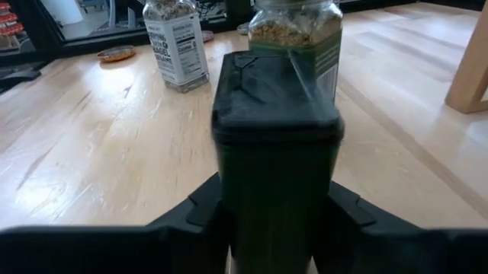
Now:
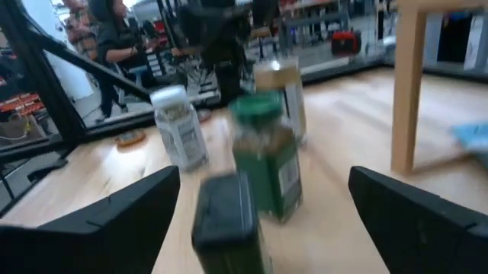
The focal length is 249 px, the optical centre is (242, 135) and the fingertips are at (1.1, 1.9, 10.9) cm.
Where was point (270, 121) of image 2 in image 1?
[313, 3]
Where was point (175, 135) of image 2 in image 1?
[169, 40]
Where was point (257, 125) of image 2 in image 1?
[293, 5]
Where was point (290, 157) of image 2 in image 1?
[331, 63]
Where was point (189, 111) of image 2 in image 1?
[189, 9]
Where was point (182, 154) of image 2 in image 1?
[177, 67]
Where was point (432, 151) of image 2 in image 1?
out of view
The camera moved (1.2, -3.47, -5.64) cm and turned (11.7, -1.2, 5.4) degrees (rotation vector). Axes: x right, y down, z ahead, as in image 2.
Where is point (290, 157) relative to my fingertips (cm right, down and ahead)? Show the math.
Match in image 1: (331, 63)
Lens distortion: small
With the camera's turn undone = (331, 63) rotated by (-11.7, 1.2, -5.4) degrees = (329, 107)
Parallax in y = 107 − 157 = -50 px
Pixels from centre = 107 − 135 = -28 px
Depth = (focal length × move down − pixels from centre × move ahead) / parallax = (249 × (-3.47) − (-28) × (-5.64)) / (-50) = (-864.03 − 157.92) / (-50) = -1021.95 / (-50) = 20.4 cm
Right of the camera = (x − centre x) × depth / focal length = (290 − 242) × 20.4 / 249 = 3.9 cm
Down from the camera = (y − centre y) × depth / focal length = (157 − 135) × 20.4 / 249 = 1.8 cm
From the fingertips = (right, down, depth) − fingertips = (3.9, 1.8, 20.4) − (1.1, 1.9, 10.9) = (2.8, -0.1, 9.5) cm
Between the fingers? no
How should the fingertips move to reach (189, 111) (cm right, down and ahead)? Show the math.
Match in image 1: (189, 9)
Lens distortion: small
With the camera's turn undone = (189, 9) rotated by (-11.7, 1.2, -5.4) degrees = (190, 73)
Parallax in y = 73 − 111 = -38 px
Pixels from centre = 73 − 135 = -62 px
Depth = (focal length × move down − pixels from centre × move ahead) / parallax = (249 × (-3.47) − (-62) × (-5.64)) / (-38) = (-864.03 − 349.68) / (-38) = -1213.71 / (-38) = 31.9 cm
Right of the camera = (x − centre x) × depth / focal length = (189 − 242) × 31.9 / 249 = -6.8 cm
Down from the camera = (y − centre y) × depth / focal length = (111 − 135) × 31.9 / 249 = -3.1 cm
From the fingertips = (right, down, depth) − fingertips = (-6.8, -3.1, 31.9) − (1.1, 1.9, 10.9) = (-7.9, -5.0, 21.0) cm
Between the fingers? no
